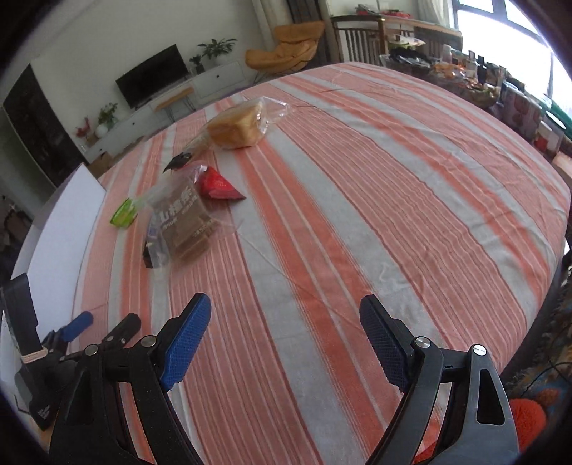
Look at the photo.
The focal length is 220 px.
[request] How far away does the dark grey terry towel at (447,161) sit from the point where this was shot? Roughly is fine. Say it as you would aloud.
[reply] No dark grey terry towel in this image.
[request] Locate a bagged bread with one point.
[reply] (236,129)
[request] Is the green packet less than 8 inches out from the lens?
[reply] Nope.
[request] dist the point at (410,315) to the point at (198,230)? Roughly is fine. Say it as you would aloud.
[reply] Seven inches.
[request] Is the point at (193,108) more than 190 inches from where the picture was taken?
[reply] Nope.
